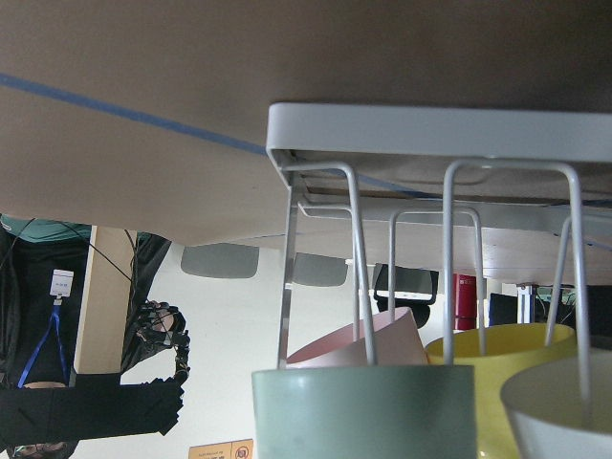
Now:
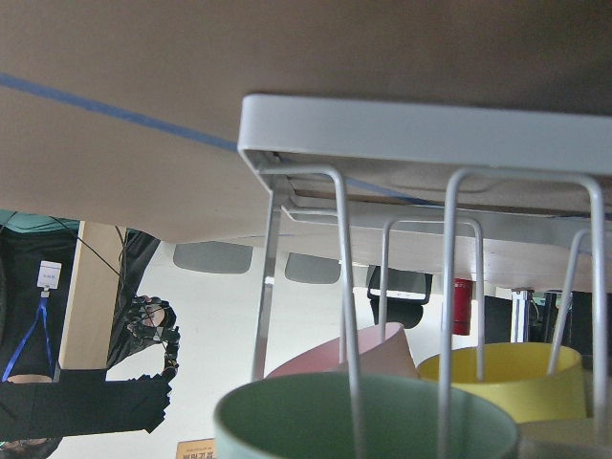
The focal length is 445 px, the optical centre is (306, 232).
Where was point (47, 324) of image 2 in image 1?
[60, 332]
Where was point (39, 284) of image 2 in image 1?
[52, 292]
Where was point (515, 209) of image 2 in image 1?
[510, 199]
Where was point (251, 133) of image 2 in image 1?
[277, 135]
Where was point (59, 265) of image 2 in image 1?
[72, 273]
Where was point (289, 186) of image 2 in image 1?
[303, 184]
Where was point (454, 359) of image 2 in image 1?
[456, 338]
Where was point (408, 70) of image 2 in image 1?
[408, 79]
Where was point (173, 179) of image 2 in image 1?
[197, 181]
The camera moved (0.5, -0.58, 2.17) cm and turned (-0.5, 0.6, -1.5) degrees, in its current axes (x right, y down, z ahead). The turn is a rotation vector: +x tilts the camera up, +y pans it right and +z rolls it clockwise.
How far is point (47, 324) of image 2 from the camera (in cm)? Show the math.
Match in image 1: (60, 332)
Lens distortion: small
With the camera's turn undone = (60, 332) rotated by (0.5, -0.6, 1.5) degrees = (52, 322)
Shift in x = 52 - 47 = 5 px, too small to triangulate
Estimated depth ≈ 131.5 cm
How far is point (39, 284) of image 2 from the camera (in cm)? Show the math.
Match in image 1: (52, 292)
Lens distortion: small
With the camera's turn undone = (52, 292) rotated by (0.5, -0.6, 1.5) degrees = (45, 282)
Shift in x = 45 - 39 = 6 px, too small to triangulate
Estimated depth ≈ 131.1 cm
